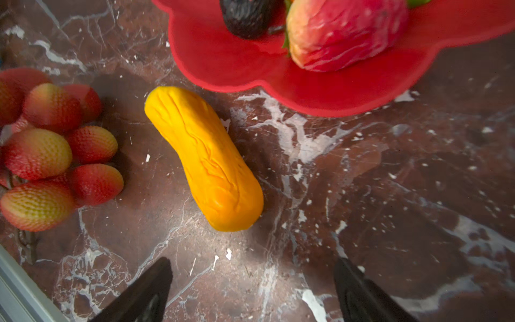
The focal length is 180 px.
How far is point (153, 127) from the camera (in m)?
0.19
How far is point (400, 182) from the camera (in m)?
0.13
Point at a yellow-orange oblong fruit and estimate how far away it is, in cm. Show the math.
Pixel: (205, 158)
Opposite edges: (162, 86), (248, 227)
Apparent span = sqrt((248 - 162)^2 + (227 - 86)^2) = 165 px
True span: about 11.5 cm
Distance from the camera = focal length * true span / apparent span = 180 * 11.5 / 165 = 12.5 cm
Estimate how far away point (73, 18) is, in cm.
23.4
